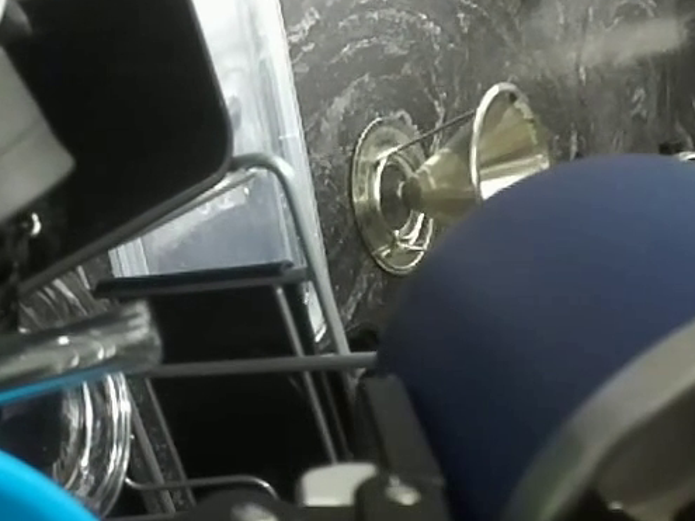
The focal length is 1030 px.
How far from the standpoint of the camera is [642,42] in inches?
44.85

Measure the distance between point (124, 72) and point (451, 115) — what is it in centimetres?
51.1

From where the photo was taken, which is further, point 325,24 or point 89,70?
point 325,24

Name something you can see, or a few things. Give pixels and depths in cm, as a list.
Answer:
- mug [579,266]: 14.2 cm

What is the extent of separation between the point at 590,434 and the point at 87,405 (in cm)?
24.1

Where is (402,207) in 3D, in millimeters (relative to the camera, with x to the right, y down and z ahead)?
(33, -33, 665)

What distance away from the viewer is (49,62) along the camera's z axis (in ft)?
0.814

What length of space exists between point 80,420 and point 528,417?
23.1cm

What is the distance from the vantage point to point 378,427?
15.2 cm

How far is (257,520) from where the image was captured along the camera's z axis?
0.116 m

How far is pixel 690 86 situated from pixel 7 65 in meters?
1.221

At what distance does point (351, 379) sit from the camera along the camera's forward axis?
31.9 centimetres

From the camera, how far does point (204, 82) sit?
281 millimetres

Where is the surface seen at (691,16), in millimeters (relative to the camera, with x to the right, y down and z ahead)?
(406, -290, 1305)

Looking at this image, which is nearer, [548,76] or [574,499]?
[574,499]

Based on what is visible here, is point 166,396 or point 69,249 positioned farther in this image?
point 166,396

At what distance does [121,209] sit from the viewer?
0.833 ft

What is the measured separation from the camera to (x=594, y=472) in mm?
119
